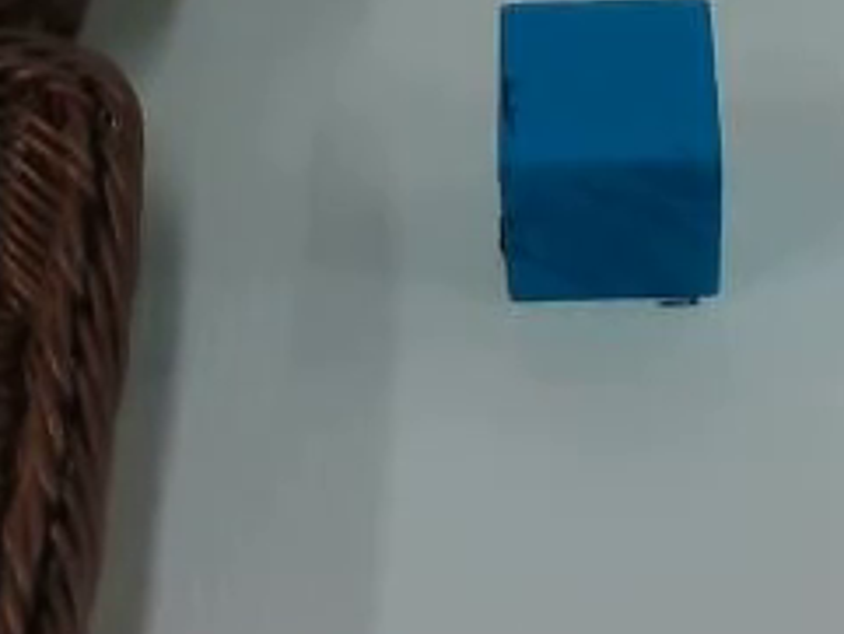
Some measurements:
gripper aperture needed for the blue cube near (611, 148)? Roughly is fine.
2 inches.
